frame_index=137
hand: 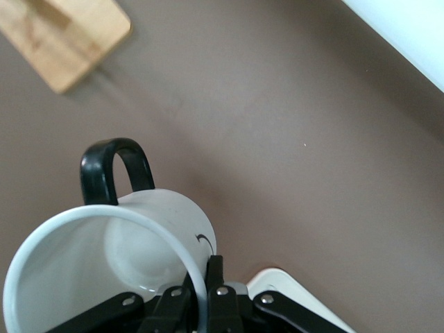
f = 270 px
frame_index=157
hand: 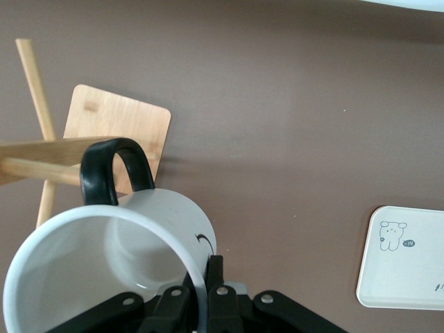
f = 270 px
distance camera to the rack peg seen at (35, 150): 0.209 metres
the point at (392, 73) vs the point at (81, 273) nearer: the point at (81, 273)
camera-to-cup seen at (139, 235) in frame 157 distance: 0.210 metres
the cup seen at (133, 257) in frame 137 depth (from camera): 0.212 metres
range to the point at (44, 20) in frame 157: 0.423 metres
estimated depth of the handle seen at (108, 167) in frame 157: 0.136 metres
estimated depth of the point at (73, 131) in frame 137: 0.432 metres
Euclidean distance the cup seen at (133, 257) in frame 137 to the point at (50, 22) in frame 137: 0.396 metres
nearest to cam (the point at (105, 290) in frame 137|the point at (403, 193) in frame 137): the point at (105, 290) in frame 137
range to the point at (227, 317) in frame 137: 0.092 metres
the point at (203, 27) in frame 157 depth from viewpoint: 0.453 metres
